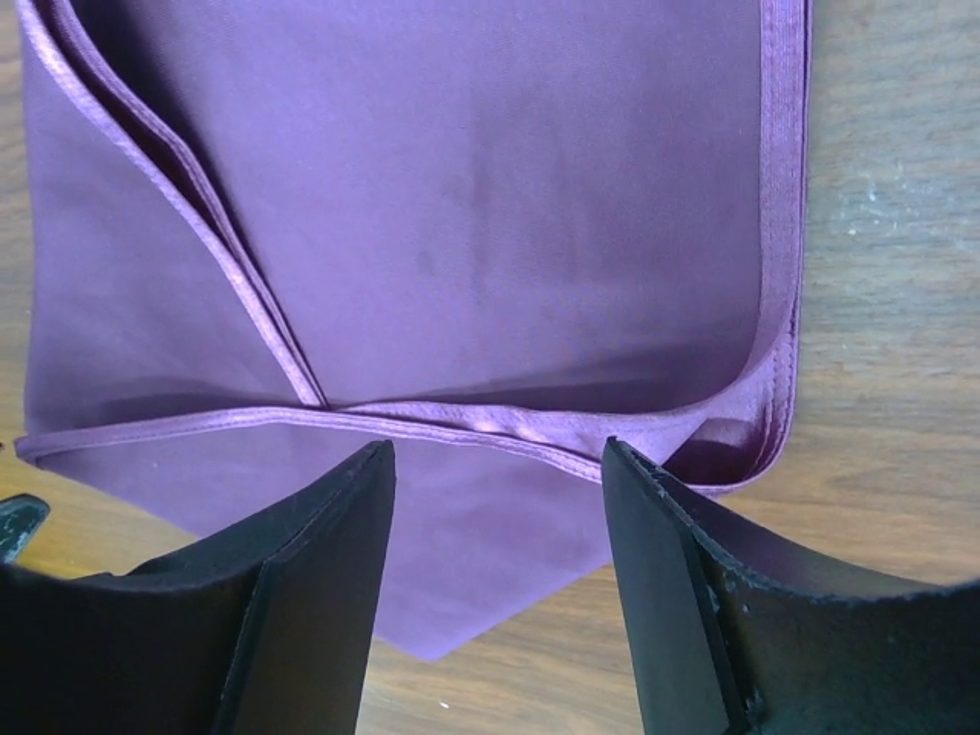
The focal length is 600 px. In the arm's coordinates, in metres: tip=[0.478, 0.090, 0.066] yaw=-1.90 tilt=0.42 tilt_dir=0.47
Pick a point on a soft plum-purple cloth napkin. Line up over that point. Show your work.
Soft plum-purple cloth napkin: pixel (487, 236)
Where the gripper would land: (548, 348)
Gap right in the picture: about -0.019 m
Gap up in the picture: about 0.036 m
Picture right, in the arm's axes = (cos(yaw), sin(yaw)) = (cos(-1.90), sin(-1.90)) = (-0.323, -0.946)
Picture up, in the arm's axes = (-sin(yaw), cos(yaw)) = (0.946, -0.323)
Move = gap right * picture right + gap up * picture up = -0.019 * (-0.323, -0.946) + 0.036 * (0.946, -0.323) = (0.040, 0.006) m
Goal = tip + move = (0.478, 0.090) + (0.040, 0.006) = (0.518, 0.096) m
Distance to move = sqrt(0.040^2 + 0.006^2) = 0.040 m
Lined up already (within 0.02 m)? 0.040 >= 0.02, so no
